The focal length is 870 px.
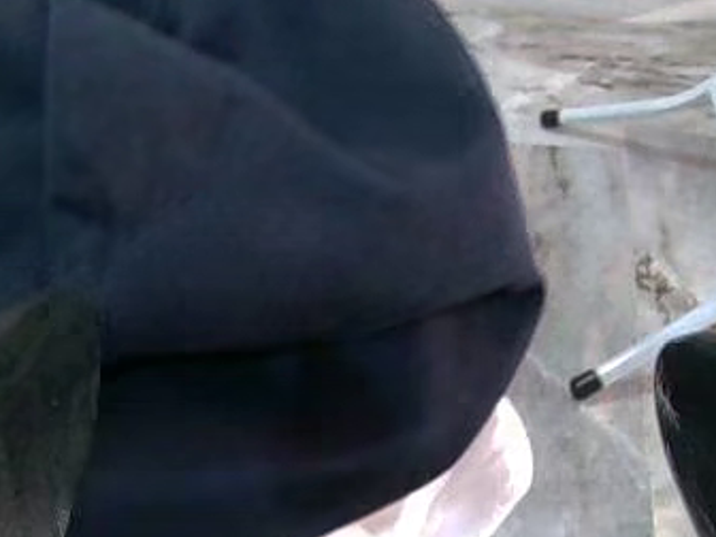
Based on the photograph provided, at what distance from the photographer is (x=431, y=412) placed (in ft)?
0.468

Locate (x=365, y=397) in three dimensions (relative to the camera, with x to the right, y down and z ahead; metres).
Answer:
(0.001, 0.021, 0.138)

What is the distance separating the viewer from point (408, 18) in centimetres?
17.5

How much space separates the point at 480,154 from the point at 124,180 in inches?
2.66

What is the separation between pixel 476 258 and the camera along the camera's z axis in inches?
5.74

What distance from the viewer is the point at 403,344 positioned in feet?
0.456

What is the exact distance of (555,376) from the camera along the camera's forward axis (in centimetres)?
100.1

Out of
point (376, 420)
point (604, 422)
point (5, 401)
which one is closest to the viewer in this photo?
point (5, 401)

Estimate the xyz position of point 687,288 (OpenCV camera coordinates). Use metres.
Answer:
(0.412, 0.026, 1.096)

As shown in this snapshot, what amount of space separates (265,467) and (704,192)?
1203 millimetres

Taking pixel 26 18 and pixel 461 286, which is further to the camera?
pixel 461 286

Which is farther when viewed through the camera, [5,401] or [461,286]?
[461,286]

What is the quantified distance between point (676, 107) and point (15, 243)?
123.1 centimetres

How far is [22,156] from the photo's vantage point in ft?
0.371

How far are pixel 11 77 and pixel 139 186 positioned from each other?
0.022 metres

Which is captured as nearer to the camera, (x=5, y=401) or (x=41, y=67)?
(x=5, y=401)

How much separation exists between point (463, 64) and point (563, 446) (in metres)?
0.829

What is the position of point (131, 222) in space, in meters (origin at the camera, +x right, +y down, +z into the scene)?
(-0.031, -0.006, 0.118)

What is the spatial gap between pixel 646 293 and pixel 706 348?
104.6 cm

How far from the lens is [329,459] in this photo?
13.8 centimetres

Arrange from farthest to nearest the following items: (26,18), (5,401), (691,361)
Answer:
(26,18) > (691,361) > (5,401)

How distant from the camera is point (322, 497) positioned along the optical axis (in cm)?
14.0

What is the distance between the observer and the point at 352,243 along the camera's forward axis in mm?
132
